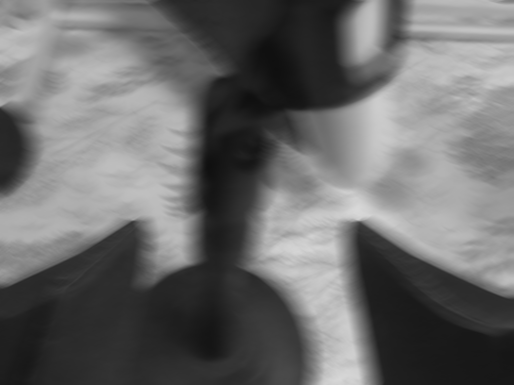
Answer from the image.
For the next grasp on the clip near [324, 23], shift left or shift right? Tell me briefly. Easy: right.
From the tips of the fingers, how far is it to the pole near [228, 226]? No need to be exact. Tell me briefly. It's 1 centimetre.
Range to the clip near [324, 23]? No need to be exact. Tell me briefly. 10 centimetres, roughly.
